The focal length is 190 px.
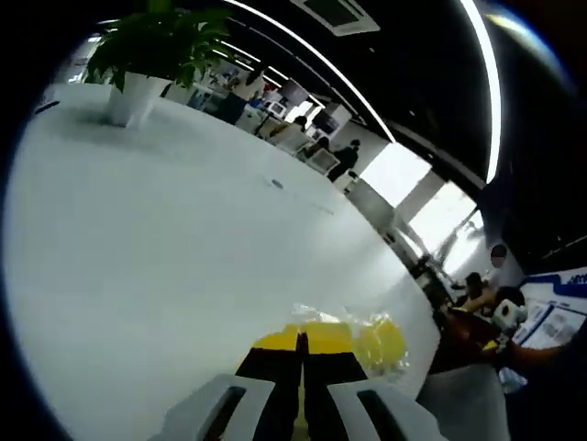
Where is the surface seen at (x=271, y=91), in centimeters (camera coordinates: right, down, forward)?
(-112.4, -525.4, 535.6)

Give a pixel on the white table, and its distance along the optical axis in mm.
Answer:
[183,239], 191 mm

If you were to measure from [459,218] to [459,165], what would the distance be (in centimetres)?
128.2

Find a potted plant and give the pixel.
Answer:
(138, 64)

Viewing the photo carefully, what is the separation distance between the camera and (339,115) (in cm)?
519.6

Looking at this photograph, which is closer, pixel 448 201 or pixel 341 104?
pixel 448 201

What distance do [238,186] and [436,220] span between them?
487.1cm

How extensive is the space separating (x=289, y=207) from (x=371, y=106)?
15.555 ft

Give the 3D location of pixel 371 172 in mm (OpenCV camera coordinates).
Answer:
(1985, -1956, 5172)

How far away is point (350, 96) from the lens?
419.9cm

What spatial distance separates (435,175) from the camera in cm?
400.6

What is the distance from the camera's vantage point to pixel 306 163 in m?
2.99

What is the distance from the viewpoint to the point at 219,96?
201.5cm

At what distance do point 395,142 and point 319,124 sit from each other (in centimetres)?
299.2

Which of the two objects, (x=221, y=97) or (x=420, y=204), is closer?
(x=221, y=97)

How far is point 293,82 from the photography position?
236.5 cm

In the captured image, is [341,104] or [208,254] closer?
[208,254]

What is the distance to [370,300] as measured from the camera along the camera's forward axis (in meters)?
0.37

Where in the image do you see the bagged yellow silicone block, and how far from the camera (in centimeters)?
(379, 342), 21.7 centimeters

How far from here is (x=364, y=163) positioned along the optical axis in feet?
17.32
